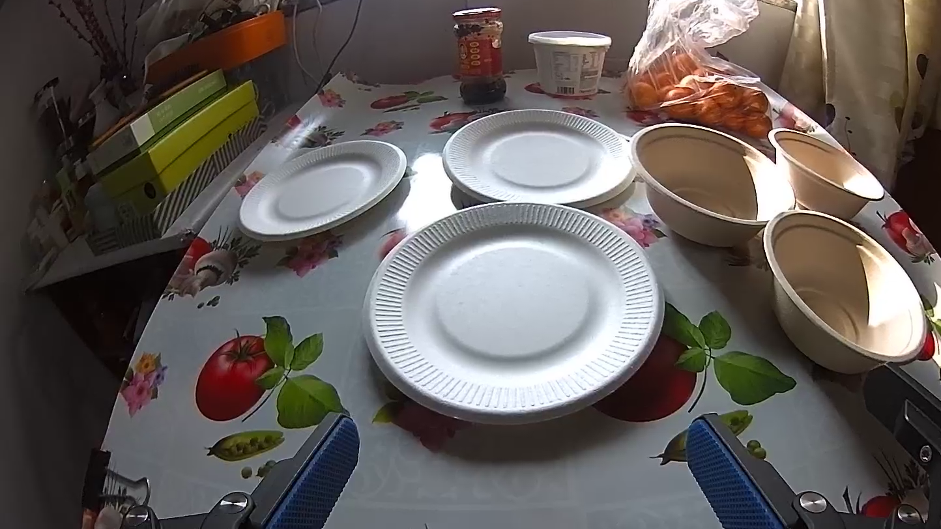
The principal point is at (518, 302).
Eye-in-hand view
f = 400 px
Prompt: Give me the signed offset of the jar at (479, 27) from the camera along each of the axes x right, y down, z forward, in inches.
Response: [-2.0, -14.1, 16.8]

